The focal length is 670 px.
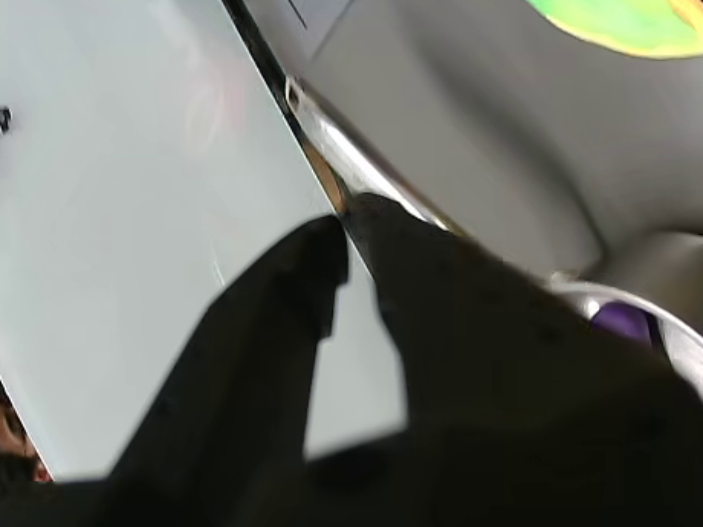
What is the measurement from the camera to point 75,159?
1.892 ft

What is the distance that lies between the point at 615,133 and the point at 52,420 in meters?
0.50

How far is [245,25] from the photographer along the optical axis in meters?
0.67

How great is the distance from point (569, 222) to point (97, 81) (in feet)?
1.53

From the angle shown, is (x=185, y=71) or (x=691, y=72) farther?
(x=185, y=71)

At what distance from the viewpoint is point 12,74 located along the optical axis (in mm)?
564

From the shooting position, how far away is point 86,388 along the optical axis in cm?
53.7

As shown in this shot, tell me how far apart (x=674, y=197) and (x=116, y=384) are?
46.9 cm

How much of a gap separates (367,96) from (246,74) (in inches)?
6.91

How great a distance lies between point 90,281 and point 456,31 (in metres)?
0.38

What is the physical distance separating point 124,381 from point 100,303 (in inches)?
2.89

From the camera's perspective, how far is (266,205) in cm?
64.6

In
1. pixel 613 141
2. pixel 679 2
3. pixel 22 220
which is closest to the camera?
pixel 679 2

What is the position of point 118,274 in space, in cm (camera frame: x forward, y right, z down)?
(57.2, -21.3, 0.8)

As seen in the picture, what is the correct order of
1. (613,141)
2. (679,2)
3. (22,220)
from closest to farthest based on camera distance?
(679,2) → (613,141) → (22,220)

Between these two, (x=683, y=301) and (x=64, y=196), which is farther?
(x=64, y=196)

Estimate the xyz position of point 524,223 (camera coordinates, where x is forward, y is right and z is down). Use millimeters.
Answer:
(467, 125, -29)

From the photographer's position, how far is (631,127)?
35.4cm

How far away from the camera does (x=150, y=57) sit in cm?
62.9

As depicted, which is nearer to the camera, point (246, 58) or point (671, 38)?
point (671, 38)

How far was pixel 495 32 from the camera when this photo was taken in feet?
1.34

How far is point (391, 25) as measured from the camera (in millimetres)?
489

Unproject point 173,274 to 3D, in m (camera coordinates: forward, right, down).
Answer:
(0.593, -0.165, 0.009)
